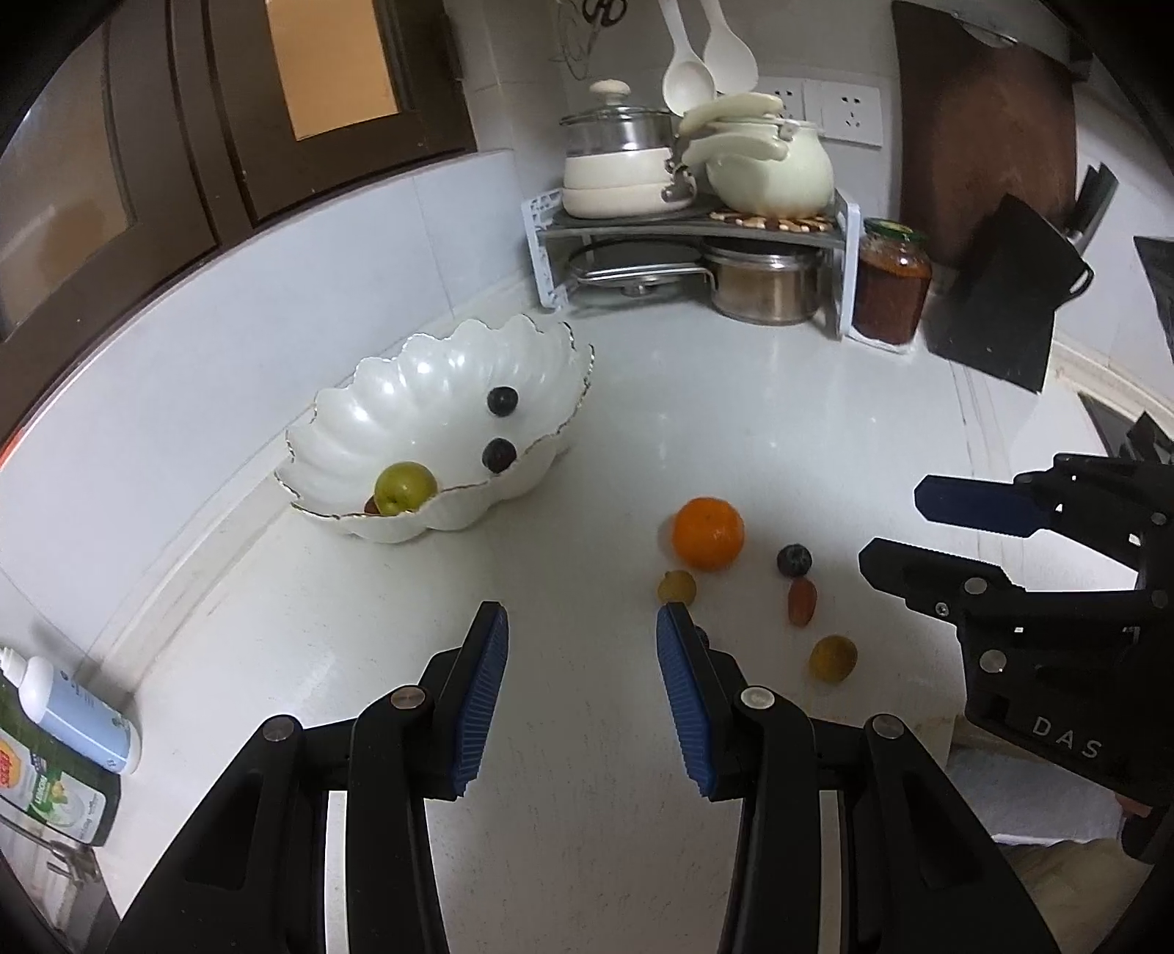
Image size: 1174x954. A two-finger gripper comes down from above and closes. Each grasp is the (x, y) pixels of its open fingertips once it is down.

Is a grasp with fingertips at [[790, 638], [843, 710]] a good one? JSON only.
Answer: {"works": true}

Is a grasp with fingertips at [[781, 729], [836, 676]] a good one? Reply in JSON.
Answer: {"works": false, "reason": "finger_hits_object"}

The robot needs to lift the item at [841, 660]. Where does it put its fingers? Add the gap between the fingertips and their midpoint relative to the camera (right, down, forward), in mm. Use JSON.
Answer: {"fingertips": [[796, 641], [860, 689]], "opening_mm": 47, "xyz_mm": [134, 91, 207]}

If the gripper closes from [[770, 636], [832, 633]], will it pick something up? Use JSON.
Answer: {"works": false, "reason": "slips"}

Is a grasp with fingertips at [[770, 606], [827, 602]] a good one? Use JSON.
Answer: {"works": true}

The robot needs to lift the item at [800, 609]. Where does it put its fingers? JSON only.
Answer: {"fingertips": [[769, 605], [829, 607]]}

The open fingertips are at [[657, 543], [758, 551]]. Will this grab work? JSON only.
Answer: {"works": true}

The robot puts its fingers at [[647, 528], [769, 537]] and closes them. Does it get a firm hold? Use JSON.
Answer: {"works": true}

